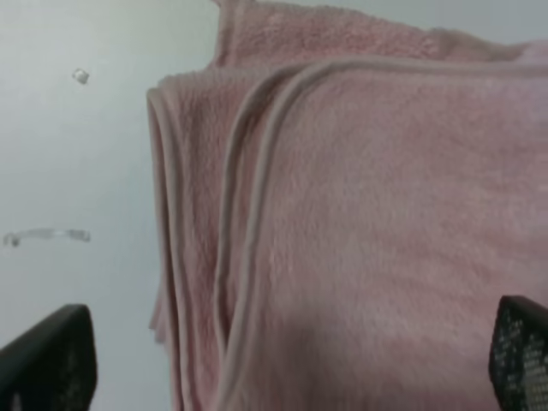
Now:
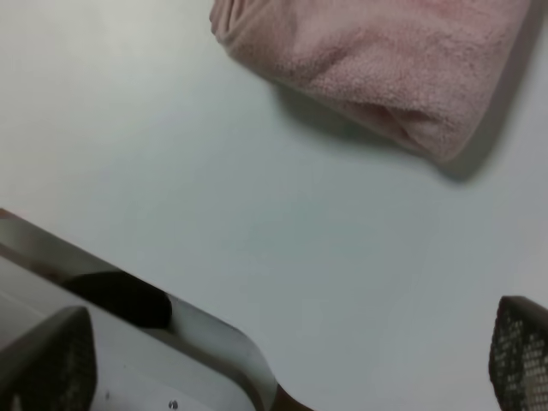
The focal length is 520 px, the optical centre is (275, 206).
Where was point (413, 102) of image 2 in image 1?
out of view
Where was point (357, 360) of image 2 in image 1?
out of view
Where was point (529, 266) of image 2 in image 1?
out of view
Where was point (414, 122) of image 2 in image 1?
out of view
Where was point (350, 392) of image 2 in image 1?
out of view
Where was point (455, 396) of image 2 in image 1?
out of view
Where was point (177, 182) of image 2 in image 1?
out of view
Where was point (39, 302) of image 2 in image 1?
out of view
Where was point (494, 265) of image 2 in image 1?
out of view
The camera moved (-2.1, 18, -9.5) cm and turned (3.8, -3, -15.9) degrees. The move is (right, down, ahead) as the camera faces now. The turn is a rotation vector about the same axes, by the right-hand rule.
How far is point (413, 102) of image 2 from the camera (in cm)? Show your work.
In image 1: out of view, so can't triangulate
Depth by eye ≈ 28.7 cm
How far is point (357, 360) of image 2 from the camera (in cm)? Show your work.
In image 1: out of view, so can't triangulate
Depth by eye ≈ 35.3 cm
